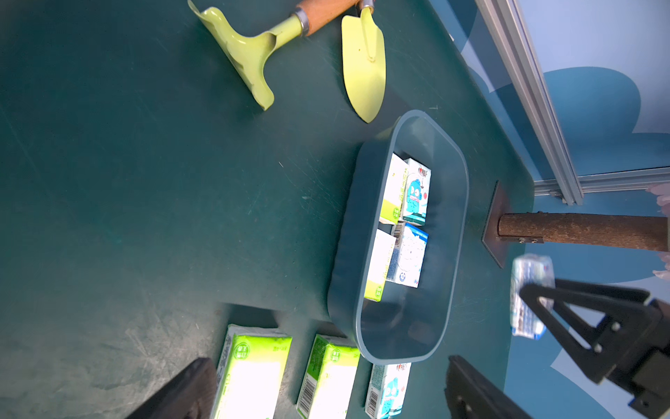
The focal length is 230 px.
In the camera image, if the gripper moves a little to the right, is it moving away from or toward the light blue cartoon packet seen at [525, 318]?
a) toward
b) away from
a)
If the camera had to dodge the light blue cartoon packet seen at [525, 318], which way should it dodge, right or left?
a) right
b) left
b)
